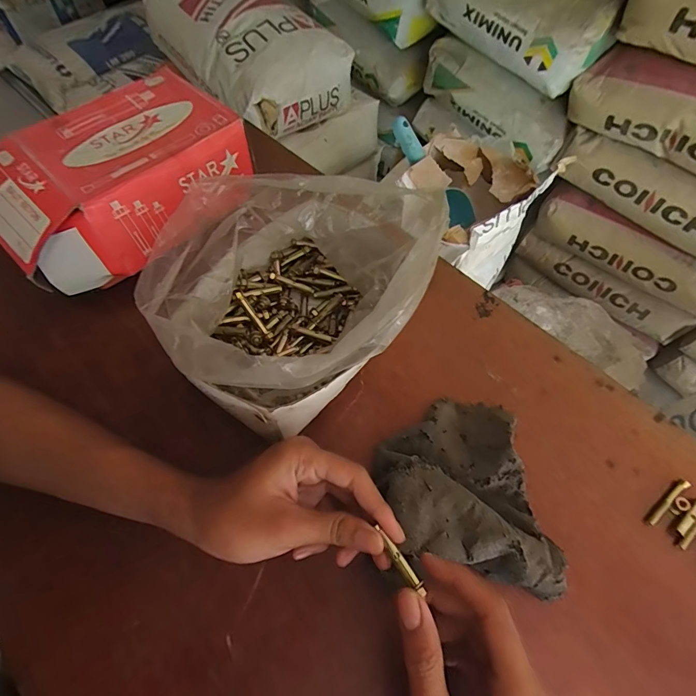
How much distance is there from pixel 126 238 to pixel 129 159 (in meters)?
0.08

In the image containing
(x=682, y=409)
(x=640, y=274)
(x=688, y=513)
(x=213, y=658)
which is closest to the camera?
(x=213, y=658)

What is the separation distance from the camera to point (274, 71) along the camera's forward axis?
0.74 m

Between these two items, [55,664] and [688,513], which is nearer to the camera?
[55,664]

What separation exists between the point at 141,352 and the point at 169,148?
191 mm

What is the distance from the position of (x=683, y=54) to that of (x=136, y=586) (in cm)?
96.0

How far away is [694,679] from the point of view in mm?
269

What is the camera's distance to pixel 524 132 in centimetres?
82.5

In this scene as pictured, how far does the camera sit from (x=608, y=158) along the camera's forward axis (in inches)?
29.93

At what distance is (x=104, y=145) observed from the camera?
380 mm

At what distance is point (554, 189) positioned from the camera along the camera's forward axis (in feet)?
2.94

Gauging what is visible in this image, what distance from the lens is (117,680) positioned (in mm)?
270

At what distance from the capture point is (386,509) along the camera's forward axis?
25.1 centimetres

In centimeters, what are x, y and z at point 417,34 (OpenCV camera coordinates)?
(15.3, -69.0, 88.2)

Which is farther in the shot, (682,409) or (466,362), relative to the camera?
(682,409)

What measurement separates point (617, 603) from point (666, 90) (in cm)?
75.9

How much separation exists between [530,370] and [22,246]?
1.510ft

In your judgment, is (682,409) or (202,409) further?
(682,409)

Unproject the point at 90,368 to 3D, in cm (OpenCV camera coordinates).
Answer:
(-24.0, 2.0, 37.3)

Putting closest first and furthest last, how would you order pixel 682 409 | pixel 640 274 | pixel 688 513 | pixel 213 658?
pixel 213 658 < pixel 688 513 < pixel 682 409 < pixel 640 274

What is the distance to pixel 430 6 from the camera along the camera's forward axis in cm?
79.5

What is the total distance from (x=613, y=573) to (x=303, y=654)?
0.773 ft

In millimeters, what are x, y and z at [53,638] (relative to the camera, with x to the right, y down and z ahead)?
(-208, 205, 283)
